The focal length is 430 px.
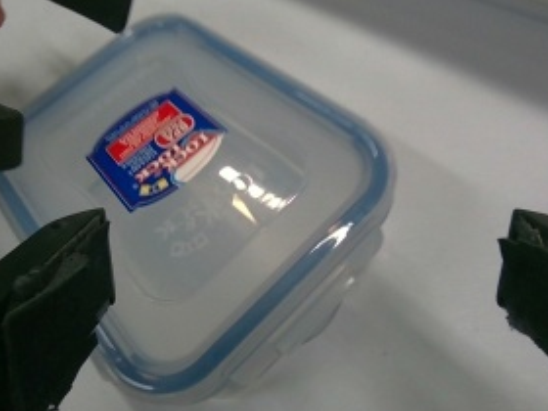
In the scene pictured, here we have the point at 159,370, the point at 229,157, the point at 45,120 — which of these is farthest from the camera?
the point at 45,120

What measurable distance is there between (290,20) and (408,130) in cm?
9.5

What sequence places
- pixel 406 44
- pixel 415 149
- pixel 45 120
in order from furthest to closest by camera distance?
1. pixel 406 44
2. pixel 415 149
3. pixel 45 120

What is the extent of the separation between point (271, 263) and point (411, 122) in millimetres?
103

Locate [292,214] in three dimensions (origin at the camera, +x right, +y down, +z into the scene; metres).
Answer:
(0.005, 0.002, 0.110)

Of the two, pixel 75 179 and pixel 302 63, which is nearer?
pixel 75 179

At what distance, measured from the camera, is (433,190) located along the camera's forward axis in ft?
0.521

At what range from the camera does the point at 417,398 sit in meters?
0.127

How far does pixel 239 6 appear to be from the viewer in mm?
238

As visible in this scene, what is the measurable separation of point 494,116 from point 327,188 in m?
0.098

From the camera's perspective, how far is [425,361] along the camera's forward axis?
0.131 m

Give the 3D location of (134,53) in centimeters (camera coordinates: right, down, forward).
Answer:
(-5.1, -5.5, 15.3)

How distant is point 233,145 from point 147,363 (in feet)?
0.203

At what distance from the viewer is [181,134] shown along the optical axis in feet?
0.421

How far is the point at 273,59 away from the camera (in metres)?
0.211

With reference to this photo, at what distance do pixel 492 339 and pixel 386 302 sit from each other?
33mm

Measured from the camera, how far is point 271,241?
108 mm

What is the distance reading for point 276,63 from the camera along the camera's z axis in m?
0.210

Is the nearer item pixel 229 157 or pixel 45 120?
pixel 229 157

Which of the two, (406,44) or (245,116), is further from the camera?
(406,44)

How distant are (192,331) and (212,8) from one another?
0.202 meters

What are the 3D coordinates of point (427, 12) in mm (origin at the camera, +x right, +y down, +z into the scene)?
(74, -93, 205)

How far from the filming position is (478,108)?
172mm
